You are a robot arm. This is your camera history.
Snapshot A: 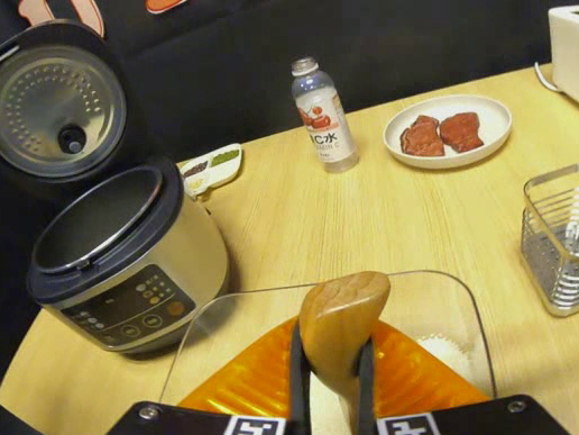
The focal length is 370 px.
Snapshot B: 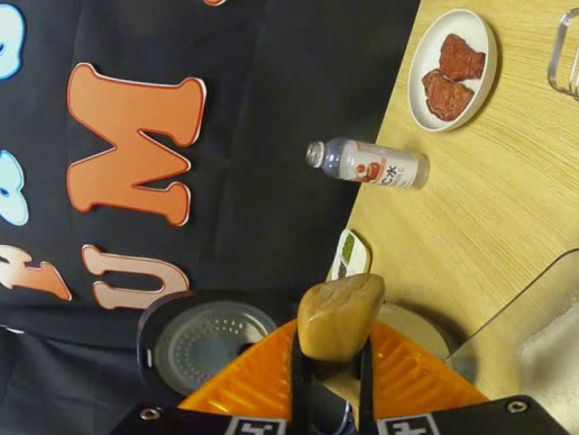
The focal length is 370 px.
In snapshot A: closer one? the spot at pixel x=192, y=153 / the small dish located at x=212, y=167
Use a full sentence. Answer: Weighing the spot at pixel x=192, y=153 against the small dish located at x=212, y=167 for camera distance, the nearer is the small dish located at x=212, y=167.
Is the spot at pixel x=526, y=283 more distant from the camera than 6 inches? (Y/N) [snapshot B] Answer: Y
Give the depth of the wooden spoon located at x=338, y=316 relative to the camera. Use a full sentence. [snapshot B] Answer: From the lens, the wooden spoon located at x=338, y=316 is about 4.5 inches away.
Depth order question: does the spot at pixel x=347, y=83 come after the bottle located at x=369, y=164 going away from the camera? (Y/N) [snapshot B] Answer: Y
